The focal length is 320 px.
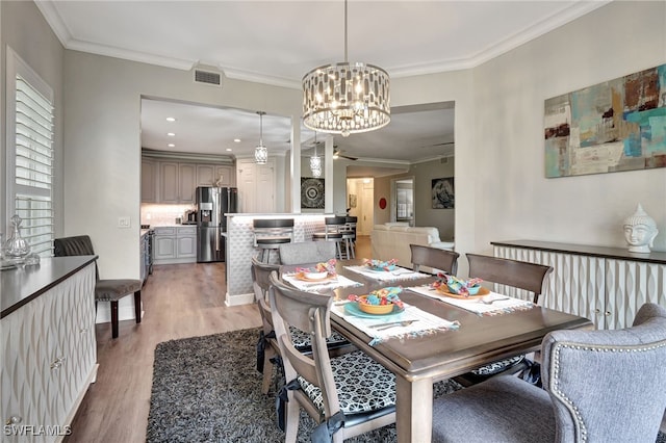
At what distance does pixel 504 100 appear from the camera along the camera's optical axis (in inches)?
137

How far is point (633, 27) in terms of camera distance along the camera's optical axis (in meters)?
2.44

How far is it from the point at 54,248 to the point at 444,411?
337cm

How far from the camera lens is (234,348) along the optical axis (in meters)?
2.73

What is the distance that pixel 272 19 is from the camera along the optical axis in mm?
2910

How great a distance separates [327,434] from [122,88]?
3952 millimetres

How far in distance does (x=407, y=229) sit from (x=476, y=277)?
3.81 m

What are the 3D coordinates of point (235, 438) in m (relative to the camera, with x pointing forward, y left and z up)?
(1.65, 0.50, -1.12)

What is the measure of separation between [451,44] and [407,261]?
3.57 m

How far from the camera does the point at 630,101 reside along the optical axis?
2.45 metres

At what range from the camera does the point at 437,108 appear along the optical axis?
419 centimetres

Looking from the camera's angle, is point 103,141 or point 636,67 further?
point 103,141

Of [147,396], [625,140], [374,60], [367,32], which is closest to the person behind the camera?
[147,396]

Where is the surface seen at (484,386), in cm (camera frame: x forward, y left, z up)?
(128, -60, -65)

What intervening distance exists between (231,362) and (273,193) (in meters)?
6.52

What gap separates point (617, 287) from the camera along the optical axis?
7.17 feet

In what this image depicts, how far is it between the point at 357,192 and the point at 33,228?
12499 millimetres

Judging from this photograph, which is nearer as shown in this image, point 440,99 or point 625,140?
point 625,140

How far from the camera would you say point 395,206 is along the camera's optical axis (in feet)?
37.5

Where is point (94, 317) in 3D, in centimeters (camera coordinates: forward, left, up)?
(219, 162, -65)

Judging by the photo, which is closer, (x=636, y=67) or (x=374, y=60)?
(x=636, y=67)

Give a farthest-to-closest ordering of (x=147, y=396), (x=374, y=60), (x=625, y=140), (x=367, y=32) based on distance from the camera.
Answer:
1. (x=374, y=60)
2. (x=367, y=32)
3. (x=625, y=140)
4. (x=147, y=396)

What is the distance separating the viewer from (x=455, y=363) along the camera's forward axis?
98cm
